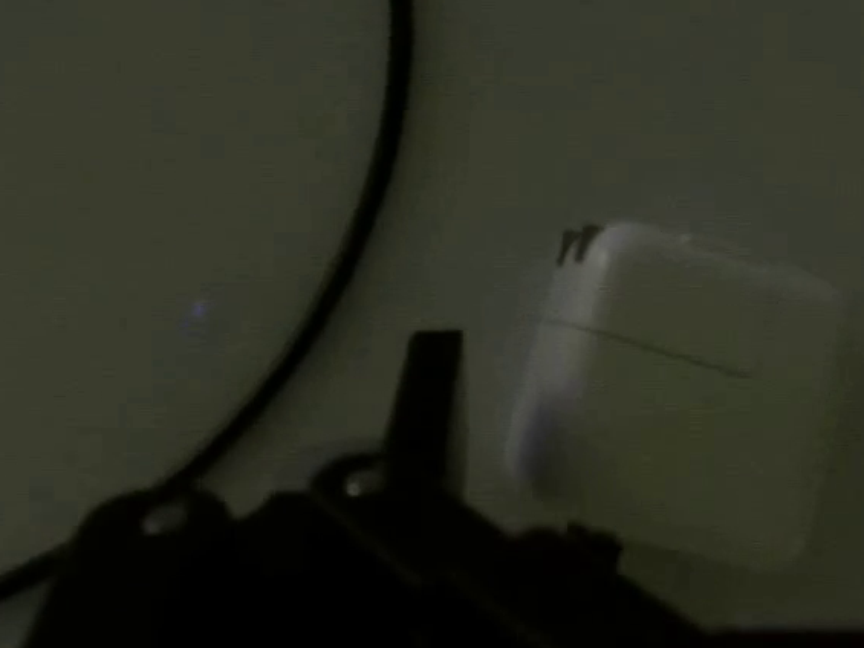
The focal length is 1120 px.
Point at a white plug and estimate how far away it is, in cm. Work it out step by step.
Position in the image: (672, 410)
Edge pixels: (530, 356), (829, 431)
Size in the image = √((829 - 530)² + (431 - 356)²) = 308 px
True size ≈ 4.6 cm
Depth = focal length × true size / size in the image = 1120 × 4.6 / 308 = 16.7 cm
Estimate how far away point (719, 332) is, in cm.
16.4
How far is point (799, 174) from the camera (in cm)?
20.1
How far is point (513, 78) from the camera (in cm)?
19.1
